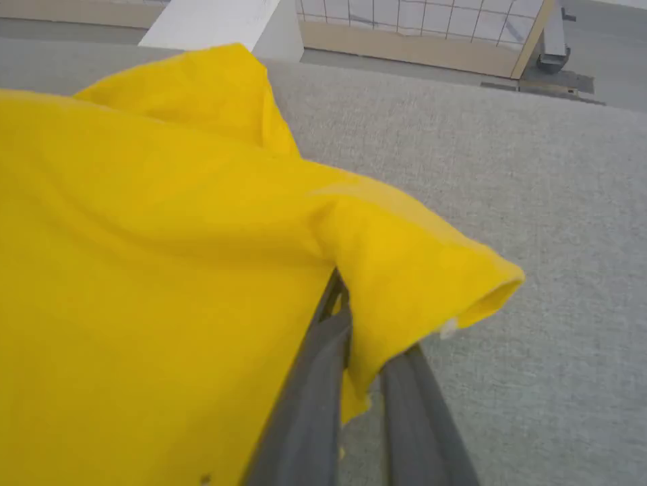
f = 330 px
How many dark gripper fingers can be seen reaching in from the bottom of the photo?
Two
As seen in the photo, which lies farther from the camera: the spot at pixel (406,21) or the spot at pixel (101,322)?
The spot at pixel (406,21) is further.
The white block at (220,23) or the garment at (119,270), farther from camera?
Farther: the white block
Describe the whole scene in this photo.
A gripper with dark fingers is holding a fold of bright yellow fabric over a grey surface. Behind the surface are a white block-like object and a pale frame with a wire grid.
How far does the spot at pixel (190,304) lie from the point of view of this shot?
It's 6.3 inches away.
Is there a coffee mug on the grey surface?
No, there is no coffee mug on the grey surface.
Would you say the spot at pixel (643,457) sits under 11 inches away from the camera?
Yes
